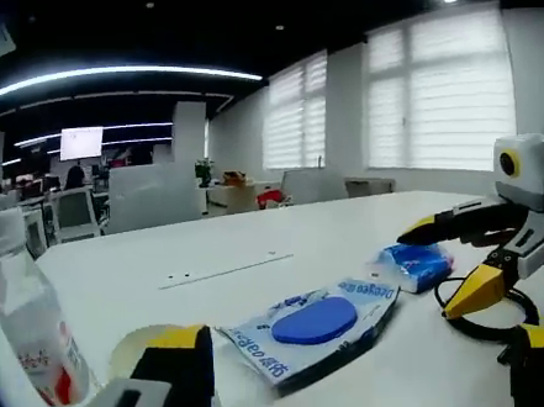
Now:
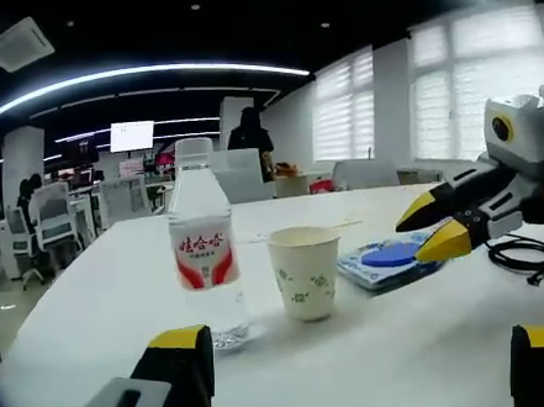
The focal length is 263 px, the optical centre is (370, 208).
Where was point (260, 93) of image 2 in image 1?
[213, 98]
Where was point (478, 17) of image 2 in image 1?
[438, 22]
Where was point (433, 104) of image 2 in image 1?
[387, 110]
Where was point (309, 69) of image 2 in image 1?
[262, 74]
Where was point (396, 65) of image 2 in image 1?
[350, 71]
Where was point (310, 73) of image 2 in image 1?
[263, 78]
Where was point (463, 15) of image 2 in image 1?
[423, 19]
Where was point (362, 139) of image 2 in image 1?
[312, 147]
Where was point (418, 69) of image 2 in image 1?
[373, 75]
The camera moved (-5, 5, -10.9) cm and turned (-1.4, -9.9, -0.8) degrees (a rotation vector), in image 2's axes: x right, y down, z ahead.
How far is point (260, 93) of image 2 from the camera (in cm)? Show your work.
In image 1: (213, 98)
Lens distortion: too large to triangulate
Depth by eye ≈ 507.8 cm
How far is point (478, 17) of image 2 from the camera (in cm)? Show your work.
In image 1: (438, 22)
Lens distortion: too large to triangulate
Depth by eye ≈ 202.2 cm
